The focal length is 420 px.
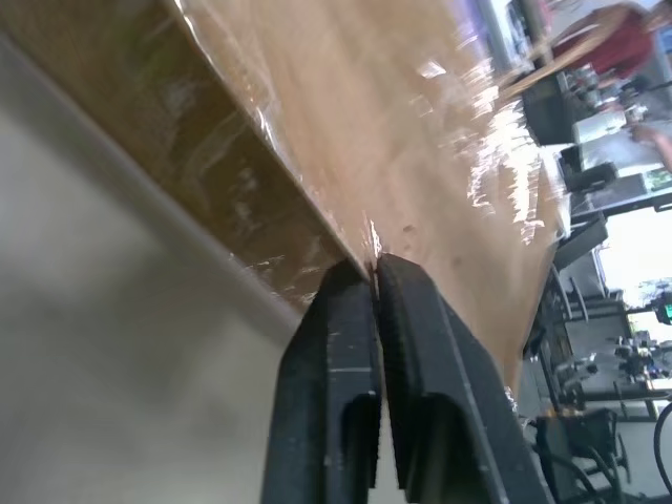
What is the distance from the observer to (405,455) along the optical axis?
6.5cm

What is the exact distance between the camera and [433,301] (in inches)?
2.91

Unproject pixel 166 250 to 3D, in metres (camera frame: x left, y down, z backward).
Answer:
(0.045, -0.001, -0.108)

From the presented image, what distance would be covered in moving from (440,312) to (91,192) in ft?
0.281

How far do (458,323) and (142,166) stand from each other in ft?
0.265

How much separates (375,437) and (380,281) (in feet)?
0.097

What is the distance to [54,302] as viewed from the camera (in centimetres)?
8.8

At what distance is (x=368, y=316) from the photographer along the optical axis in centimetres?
7.3

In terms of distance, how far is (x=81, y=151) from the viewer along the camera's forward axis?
0.328 ft

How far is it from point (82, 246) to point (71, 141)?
0.086 ft

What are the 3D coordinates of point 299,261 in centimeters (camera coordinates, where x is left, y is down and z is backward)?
(0.9, 0.2, -10.2)

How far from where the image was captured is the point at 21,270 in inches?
3.37

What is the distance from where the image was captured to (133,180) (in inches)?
4.21

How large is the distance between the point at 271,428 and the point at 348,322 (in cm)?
2.1

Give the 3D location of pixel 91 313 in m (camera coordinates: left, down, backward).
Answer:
(0.055, 0.014, -0.093)

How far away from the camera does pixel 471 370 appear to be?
0.211 feet

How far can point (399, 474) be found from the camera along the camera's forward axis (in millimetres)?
68
